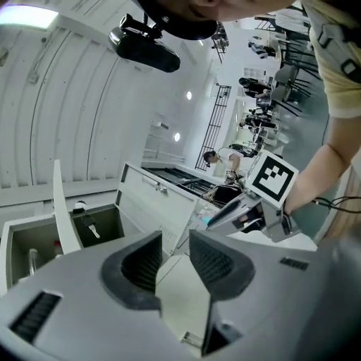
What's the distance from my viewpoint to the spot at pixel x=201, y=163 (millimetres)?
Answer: 6769
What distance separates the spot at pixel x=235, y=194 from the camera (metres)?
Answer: 2.441
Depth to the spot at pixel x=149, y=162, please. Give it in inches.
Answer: 181.6
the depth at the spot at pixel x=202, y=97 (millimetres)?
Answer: 6062
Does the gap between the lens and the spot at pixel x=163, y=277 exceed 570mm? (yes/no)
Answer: no
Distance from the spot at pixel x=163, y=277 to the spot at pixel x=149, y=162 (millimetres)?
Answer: 4675
